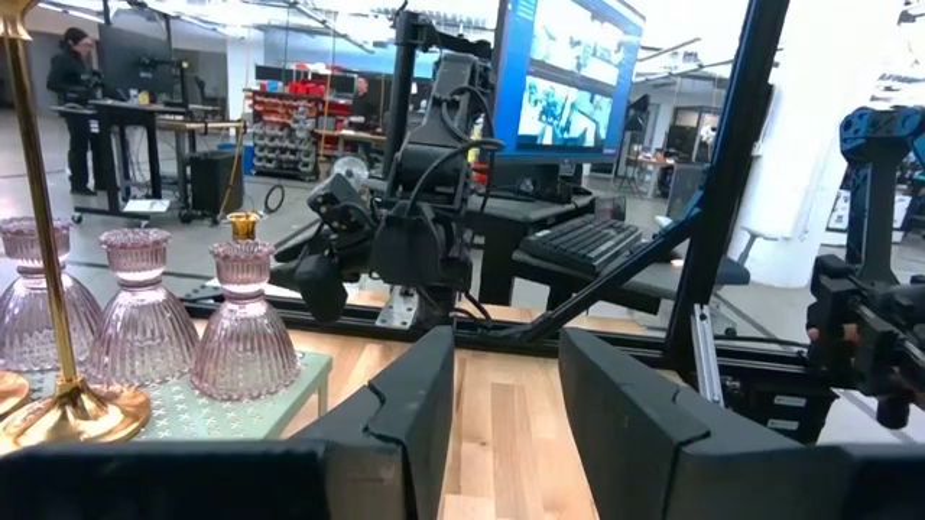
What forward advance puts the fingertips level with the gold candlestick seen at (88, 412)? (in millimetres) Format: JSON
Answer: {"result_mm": 108}
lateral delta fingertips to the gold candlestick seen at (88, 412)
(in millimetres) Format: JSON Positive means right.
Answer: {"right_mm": -212}
